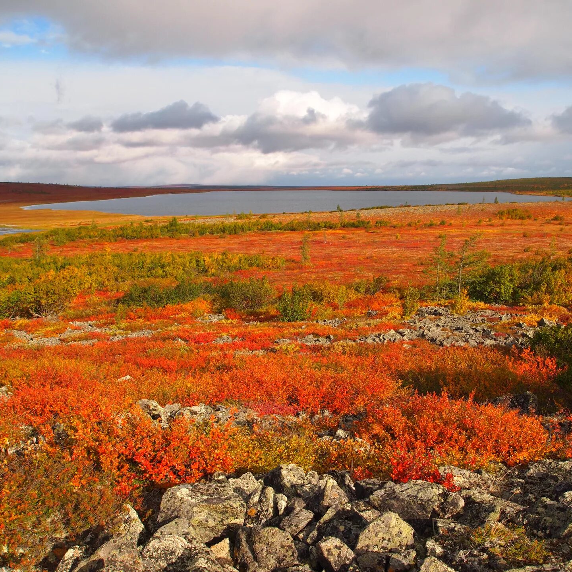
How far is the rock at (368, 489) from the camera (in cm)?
461.7
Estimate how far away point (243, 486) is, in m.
4.551
